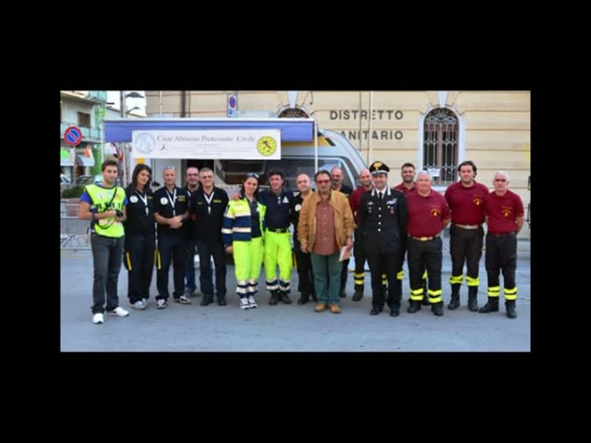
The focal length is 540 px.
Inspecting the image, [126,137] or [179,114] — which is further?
[179,114]

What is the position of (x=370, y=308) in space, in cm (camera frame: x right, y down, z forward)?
(98, 113, 707)

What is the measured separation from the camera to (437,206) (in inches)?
258

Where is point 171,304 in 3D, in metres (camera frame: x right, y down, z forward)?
(-1.65, 1.11, 7.22)

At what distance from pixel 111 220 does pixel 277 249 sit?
6.98 feet

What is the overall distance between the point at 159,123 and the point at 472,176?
5.02 metres

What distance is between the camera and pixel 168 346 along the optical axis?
546 centimetres

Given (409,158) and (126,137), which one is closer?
(126,137)

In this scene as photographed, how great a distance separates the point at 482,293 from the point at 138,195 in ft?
16.7

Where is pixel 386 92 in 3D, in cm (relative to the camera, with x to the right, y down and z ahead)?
(260, -368, 1541)

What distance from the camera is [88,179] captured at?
26016 mm

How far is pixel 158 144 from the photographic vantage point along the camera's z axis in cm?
888

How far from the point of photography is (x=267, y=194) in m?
7.14

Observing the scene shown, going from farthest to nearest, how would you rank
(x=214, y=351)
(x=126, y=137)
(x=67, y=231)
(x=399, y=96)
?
(x=399, y=96)
(x=67, y=231)
(x=126, y=137)
(x=214, y=351)

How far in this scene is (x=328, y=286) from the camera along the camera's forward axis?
7039 millimetres

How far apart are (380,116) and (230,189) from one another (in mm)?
7437

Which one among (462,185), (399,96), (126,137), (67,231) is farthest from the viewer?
(399,96)

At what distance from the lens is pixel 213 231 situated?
697 centimetres

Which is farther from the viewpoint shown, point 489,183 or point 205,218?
point 489,183

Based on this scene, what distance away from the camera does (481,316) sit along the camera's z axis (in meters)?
6.64

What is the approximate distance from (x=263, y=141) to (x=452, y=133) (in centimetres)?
880

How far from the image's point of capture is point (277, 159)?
9.04m

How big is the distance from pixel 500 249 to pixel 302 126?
3817 millimetres
